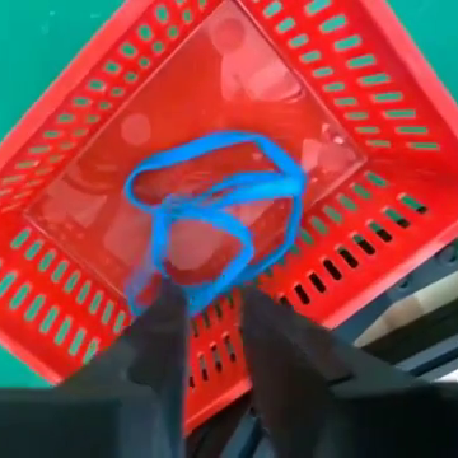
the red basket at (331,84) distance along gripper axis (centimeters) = 6.2
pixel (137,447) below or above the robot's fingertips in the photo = below
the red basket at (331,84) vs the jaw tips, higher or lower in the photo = higher
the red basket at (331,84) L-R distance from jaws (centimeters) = right 4.5
